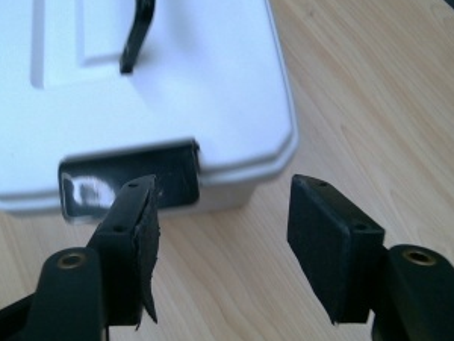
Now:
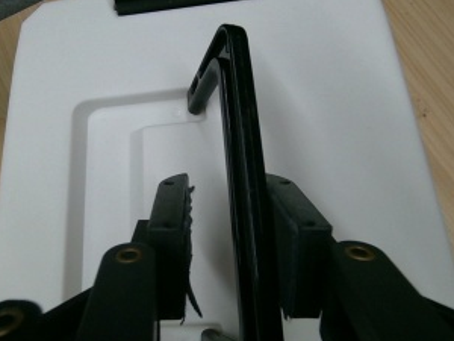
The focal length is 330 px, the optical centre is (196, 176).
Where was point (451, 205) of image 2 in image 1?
[331, 73]
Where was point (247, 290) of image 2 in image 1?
[142, 13]
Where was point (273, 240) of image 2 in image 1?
on the gripper
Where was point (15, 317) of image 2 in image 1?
on the gripper
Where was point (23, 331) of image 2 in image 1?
on the gripper
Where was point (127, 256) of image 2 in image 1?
on the gripper
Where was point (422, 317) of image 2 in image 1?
on the gripper
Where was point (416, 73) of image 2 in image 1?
out of view
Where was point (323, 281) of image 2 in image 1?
on the gripper
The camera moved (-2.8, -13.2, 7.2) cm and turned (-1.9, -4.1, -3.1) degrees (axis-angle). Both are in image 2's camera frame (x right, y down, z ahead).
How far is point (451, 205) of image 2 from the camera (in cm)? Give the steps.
In image 1: (331, 73)
Lens distortion: small
Without the rotation = (331, 73) rotated by (1.9, 4.1, 3.1) degrees = (367, 66)
Shift in y = 66 - 205 = -139 px
Pixels from centre = 66 - 176 = -110 px
Depth = (focal length * move down - pixels from centre * move ahead) / shift = (330 * (-13.2) - (-110) * 7.2) / (-139) = (-4356 - (-792)) / (-139) = -3564 / (-139) = 25.6 cm
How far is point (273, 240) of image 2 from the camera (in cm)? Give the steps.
In image 1: it moves with the camera, so can't triangulate
Depth: about 8.6 cm
